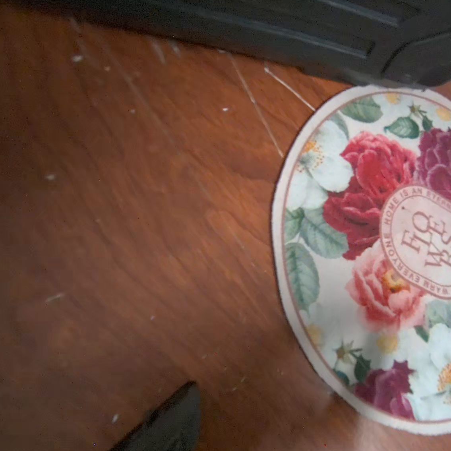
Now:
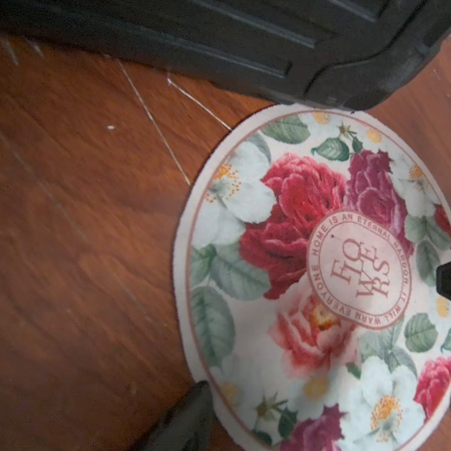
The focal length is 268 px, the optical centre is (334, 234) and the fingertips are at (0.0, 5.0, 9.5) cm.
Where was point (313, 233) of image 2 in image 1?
[385, 204]
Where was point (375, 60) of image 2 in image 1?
out of view
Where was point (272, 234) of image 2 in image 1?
[349, 202]
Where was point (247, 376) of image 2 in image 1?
[328, 322]
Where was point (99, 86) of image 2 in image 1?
[216, 76]
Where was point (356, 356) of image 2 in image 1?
[425, 321]
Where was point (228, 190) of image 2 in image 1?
[313, 163]
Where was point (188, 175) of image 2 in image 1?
[281, 148]
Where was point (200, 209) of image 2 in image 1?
[292, 178]
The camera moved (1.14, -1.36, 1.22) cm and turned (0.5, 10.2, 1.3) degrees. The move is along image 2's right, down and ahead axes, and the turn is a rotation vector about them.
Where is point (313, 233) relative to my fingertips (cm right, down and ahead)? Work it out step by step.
Same point in image 1: (385, 204)
Lens distortion: small, but non-square pixels can throw off triangulation
Estimated depth ≈ 13.6 cm
Right of the camera = (x − centre x) × depth / focal length = (313 − 334) × 13.6 / 268 = -1.1 cm
Down from the camera = (y − centre y) × depth / focal length = (233 − 234) × 13.6 / 268 = -0.1 cm
Offset = (right, down, depth) − fingertips = (-1.1, -0.1, 13.6) − (0.0, 5.0, 9.5) = (-1.1, -5.1, 4.1) cm
Between the fingers? no
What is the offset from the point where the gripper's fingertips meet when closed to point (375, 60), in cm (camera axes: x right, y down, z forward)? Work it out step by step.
Same point in image 1: out of view, so can't triangulate
Estimated depth ≈ 12.5 cm
Right of the camera ≈ 1.9 cm
Down from the camera ≈ -7.6 cm
Offset = (right, down, depth) − fingertips = (1.9, -7.6, 12.5) − (0.0, 5.0, 9.5) = (1.9, -12.6, 3.0) cm
Between the fingers? no
